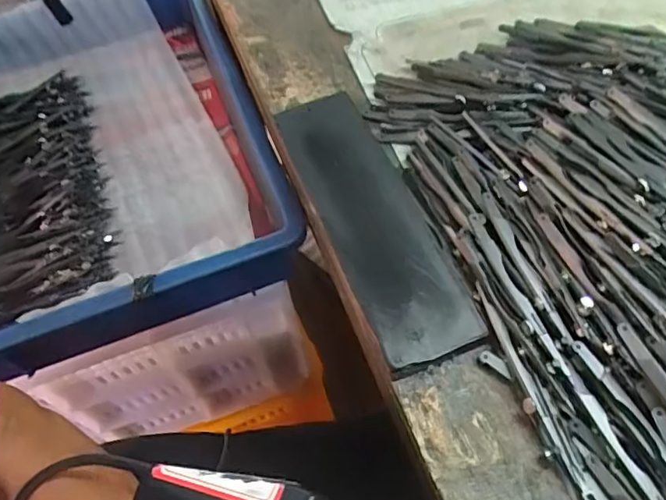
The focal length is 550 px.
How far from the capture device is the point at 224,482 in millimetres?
213

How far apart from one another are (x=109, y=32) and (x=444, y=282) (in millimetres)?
504

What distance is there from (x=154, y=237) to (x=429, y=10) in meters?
0.32

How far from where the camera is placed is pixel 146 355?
518 mm

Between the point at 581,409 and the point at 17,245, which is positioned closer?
the point at 581,409

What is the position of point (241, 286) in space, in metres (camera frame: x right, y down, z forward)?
(-0.073, 0.029, 0.441)

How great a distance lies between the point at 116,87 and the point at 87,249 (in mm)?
215

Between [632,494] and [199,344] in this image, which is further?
[199,344]

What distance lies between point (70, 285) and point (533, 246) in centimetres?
33.5

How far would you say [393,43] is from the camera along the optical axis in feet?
1.49

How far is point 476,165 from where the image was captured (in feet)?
1.14

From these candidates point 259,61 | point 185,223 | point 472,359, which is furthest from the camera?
point 185,223

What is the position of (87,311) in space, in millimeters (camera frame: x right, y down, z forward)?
(-170, 42, 382)

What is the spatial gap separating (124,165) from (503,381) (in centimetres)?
42.1

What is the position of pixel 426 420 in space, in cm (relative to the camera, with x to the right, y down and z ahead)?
(4.8, 8.8, 29.1)

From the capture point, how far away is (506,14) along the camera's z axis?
457 millimetres

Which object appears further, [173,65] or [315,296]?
[315,296]

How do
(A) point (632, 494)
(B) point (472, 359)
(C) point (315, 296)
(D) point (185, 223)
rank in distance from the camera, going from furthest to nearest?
1. (C) point (315, 296)
2. (D) point (185, 223)
3. (B) point (472, 359)
4. (A) point (632, 494)

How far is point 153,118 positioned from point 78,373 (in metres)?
0.26

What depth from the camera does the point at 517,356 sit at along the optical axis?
294 millimetres

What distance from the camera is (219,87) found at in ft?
1.81

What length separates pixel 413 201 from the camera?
1.185ft

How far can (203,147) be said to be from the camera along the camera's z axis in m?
0.55
